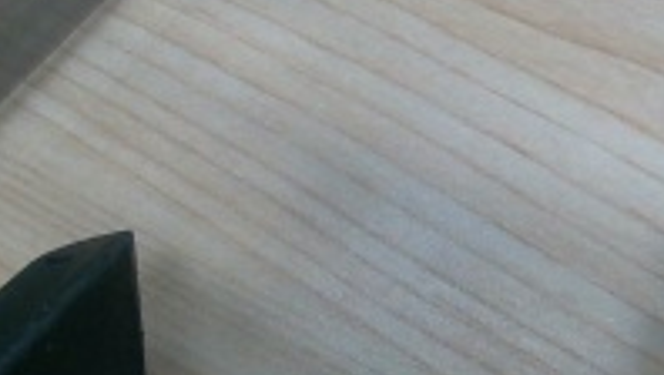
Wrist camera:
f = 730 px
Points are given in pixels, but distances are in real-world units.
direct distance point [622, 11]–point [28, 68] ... 0.107m
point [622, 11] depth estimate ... 0.135m
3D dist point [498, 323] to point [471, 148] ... 0.031m
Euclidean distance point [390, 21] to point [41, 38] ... 0.063m
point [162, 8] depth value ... 0.139m
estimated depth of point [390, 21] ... 0.135m
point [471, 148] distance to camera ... 0.120m
